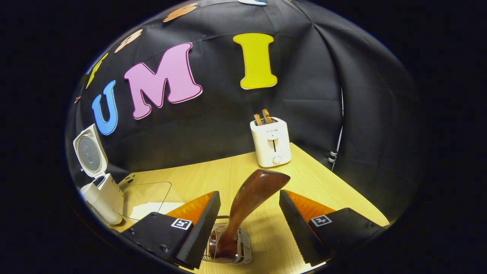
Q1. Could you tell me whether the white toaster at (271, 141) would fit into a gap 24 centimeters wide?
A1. Yes.

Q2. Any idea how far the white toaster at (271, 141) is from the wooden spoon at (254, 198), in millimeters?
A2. Around 315 millimeters.

